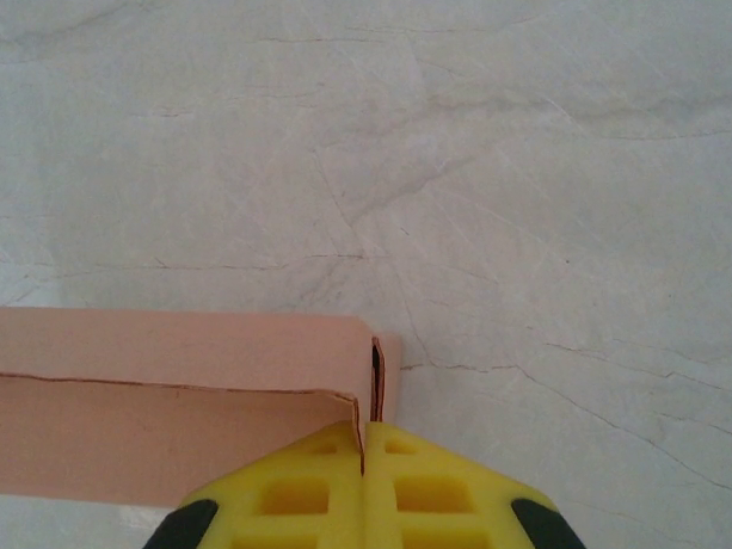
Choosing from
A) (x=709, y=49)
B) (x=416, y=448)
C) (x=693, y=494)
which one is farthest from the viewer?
(x=709, y=49)

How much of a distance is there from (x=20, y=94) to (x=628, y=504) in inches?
14.12

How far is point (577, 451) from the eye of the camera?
0.19 meters

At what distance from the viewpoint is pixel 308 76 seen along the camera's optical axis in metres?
0.23

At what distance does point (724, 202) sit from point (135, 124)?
28.1cm

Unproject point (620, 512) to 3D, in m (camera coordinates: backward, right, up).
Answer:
(-0.187, 0.101, -0.094)

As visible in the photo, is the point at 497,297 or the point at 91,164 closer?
the point at 497,297

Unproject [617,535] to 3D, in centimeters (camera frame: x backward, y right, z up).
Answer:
(-18.5, 9.9, -10.2)

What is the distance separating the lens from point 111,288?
0.748ft

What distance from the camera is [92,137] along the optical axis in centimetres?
24.4

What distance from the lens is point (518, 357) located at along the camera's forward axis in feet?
0.66

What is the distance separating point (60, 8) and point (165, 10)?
0.214ft

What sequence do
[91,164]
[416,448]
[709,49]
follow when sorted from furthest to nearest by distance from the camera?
[91,164] → [709,49] → [416,448]

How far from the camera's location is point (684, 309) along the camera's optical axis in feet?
0.65

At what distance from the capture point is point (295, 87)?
235 millimetres

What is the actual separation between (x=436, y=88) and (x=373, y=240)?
0.08 meters

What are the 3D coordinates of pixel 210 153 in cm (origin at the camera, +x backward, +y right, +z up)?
(-23.4, -7.8, 6.1)

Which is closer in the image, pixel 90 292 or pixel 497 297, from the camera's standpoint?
pixel 497 297

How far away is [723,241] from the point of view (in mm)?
199

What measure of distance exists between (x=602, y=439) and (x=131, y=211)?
0.24 metres

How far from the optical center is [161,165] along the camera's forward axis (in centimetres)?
23.6

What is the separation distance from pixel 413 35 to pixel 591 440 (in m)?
0.20

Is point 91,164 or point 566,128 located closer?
point 566,128
